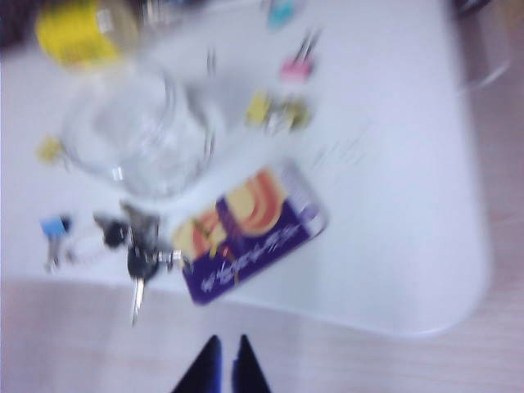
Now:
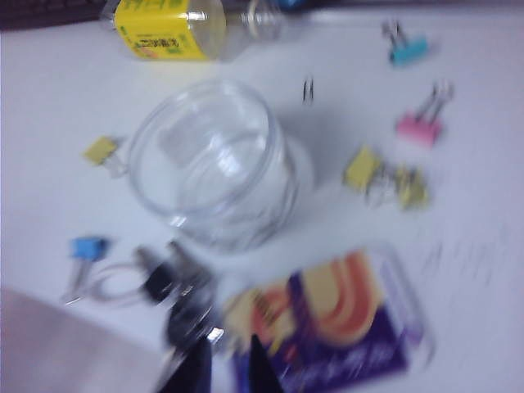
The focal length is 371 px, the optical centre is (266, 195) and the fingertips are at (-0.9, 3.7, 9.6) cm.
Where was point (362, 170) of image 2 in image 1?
[257, 109]
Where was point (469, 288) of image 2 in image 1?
[347, 171]
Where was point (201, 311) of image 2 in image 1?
[150, 243]
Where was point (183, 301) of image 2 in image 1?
[137, 241]
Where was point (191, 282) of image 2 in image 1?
[142, 227]
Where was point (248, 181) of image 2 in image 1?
[159, 129]
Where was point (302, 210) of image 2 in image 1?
[220, 152]
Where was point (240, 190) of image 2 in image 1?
[154, 135]
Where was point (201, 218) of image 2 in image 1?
[132, 167]
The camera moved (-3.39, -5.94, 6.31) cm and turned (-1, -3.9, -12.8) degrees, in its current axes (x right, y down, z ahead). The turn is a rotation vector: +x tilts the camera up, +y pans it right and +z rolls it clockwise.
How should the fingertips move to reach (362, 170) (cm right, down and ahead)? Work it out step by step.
Same point in image 1: (257, 109)
Lens distortion: small
With the camera's turn undone = (257, 109) rotated by (1, 3.9, 12.8) degrees = (302, 105)
Shift in y = 105 − 170 = -65 px
Pixels from centre = 105 − 195 = -90 px
Depth = (focal length × move down − pixels from centre × move ahead) ÷ shift = (371 × (-5.94) − (-90) × 6.31) ÷ (-65) = (-2203.74 − (-567.9)) ÷ (-65) = -1635.84 ÷ (-65) = 25.2 cm
Right of the camera = (x − centre x) × depth ÷ focal length = (362 − 266) × 25.2 ÷ 371 = 6.5 cm
Down from the camera = (y − centre y) × depth ÷ focal length = (170 − 195) × 25.2 ÷ 371 = -1.7 cm
Offset = (right, down, depth) − fingertips = (6.5, -1.7, 25.2) − (-0.9, 3.7, 9.6) = (7.4, -5.4, 15.6) cm
Between the fingers? no
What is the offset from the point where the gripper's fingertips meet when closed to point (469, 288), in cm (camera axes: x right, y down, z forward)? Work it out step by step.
Same point in image 1: (347, 171)
Lens distortion: small
With the camera's turn undone = (347, 171) rotated by (1, 3.9, 12.8) degrees = (378, 186)
Shift in y = 186 − 288 = -102 px
Pixels from centre = 186 − 195 = -9 px
Depth = (focal length × move down − pixels from centre × move ahead) ÷ shift = (371 × (-5.94) − (-9) × 6.31) ÷ (-102) = (-2203.74 − (-56.79)) ÷ (-102) = -2146.95 ÷ (-102) = 21.0 cm
Right of the camera = (x − centre x) × depth ÷ focal length = (469 − 266) × 21.0 ÷ 371 = 11.5 cm
Down from the camera = (y − centre y) × depth ÷ focal length = (288 − 195) × 21.0 ÷ 371 = 5.3 cm
Offset = (right, down, depth) − fingertips = (11.5, 5.3, 21.0) − (-0.9, 3.7, 9.6) = (12.4, 1.6, 11.4) cm
Between the fingers? no
